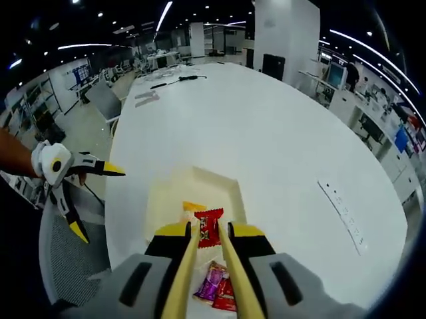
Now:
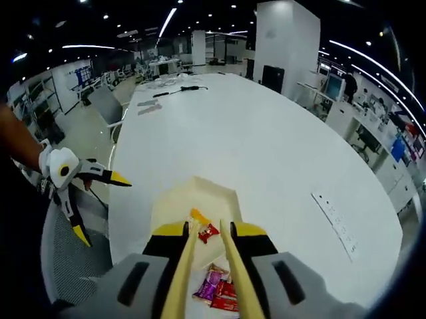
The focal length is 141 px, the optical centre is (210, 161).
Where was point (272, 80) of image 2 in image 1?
[273, 69]
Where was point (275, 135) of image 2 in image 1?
[278, 122]
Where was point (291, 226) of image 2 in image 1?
[297, 217]
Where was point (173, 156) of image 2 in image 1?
[170, 145]
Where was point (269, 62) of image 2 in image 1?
[269, 50]
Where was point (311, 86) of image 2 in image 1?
[313, 75]
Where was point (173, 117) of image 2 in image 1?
[171, 106]
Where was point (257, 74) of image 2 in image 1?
[258, 63]
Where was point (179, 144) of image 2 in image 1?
[177, 133]
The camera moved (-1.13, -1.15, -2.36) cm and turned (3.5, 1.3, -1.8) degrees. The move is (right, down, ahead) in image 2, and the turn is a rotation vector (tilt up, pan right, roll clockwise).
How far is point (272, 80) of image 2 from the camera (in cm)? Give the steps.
In image 1: (273, 69)
Lens distortion: too large to triangulate
Estimated depth ≈ 212.7 cm
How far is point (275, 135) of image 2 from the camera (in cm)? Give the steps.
In image 1: (278, 122)
Lens distortion: too large to triangulate
Estimated depth ≈ 54.5 cm
